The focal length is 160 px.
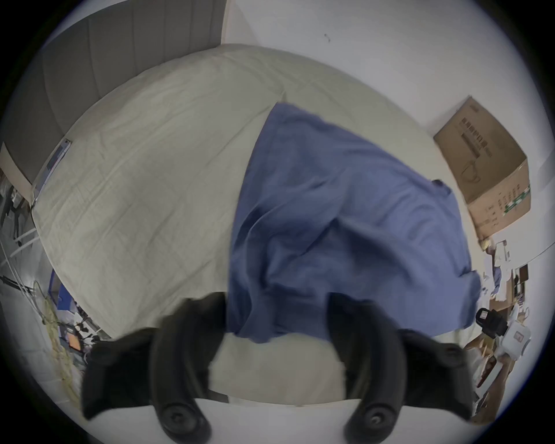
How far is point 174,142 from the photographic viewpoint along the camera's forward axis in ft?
0.563

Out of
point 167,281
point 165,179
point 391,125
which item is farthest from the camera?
point 391,125

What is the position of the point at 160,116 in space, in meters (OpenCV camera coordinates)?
(-0.193, -0.176, 0.187)

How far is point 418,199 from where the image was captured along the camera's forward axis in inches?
9.73

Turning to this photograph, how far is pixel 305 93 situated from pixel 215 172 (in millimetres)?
308

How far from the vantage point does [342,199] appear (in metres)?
0.188

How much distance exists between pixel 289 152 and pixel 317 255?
134 mm

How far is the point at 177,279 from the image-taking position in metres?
0.118

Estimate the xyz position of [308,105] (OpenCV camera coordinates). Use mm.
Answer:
(62, -239, 275)

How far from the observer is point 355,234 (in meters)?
0.175

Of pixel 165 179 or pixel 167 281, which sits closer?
pixel 167 281

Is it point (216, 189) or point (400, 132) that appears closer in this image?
point (216, 189)

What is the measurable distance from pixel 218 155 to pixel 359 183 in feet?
0.631

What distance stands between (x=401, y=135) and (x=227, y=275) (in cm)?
59.3

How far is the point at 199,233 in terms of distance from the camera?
13.9 centimetres

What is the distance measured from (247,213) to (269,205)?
0.023 metres

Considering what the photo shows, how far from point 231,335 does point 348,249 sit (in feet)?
0.485

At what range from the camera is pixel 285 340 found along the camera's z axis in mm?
126

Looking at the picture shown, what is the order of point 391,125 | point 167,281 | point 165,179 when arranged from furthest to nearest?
point 391,125
point 165,179
point 167,281

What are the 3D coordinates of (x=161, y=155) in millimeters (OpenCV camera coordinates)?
(-145, -83, 160)

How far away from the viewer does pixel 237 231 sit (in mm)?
146

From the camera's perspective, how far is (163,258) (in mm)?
122

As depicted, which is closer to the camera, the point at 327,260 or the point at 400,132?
the point at 327,260
